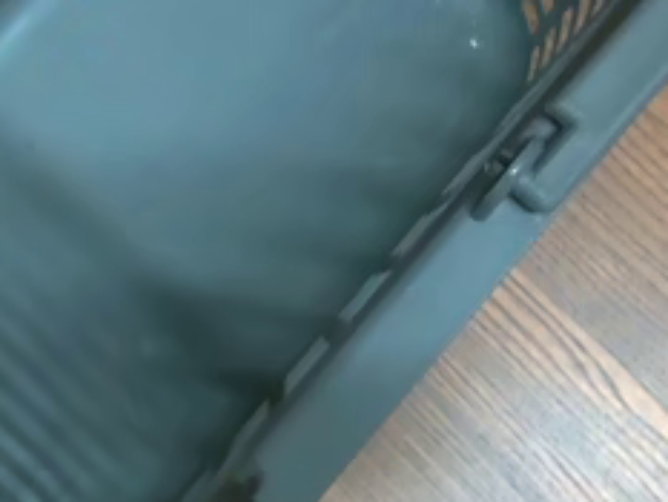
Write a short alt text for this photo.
Close-up of a grey plastic basket on a wood-grain surface
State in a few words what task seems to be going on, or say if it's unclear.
Unclear; perhaps reaching into a basket
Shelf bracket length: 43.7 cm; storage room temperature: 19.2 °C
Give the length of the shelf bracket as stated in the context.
43.7 cm
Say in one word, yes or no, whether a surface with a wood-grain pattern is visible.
Yes
The spot at pixel (551, 113) vs the spot at pixel (133, 483), which is nearer the lens?
The closer one is the spot at pixel (551, 113).
The grey basket near (136, 182) is how far from the spot at pixel (551, 113)?
Looks like 305 millimeters.
What distance separates the grey basket near (136, 182) from the camera?
463 millimeters.
Looking at this photo, what's the depth of the spot at pixel (116, 12)?
That's 472 millimeters.
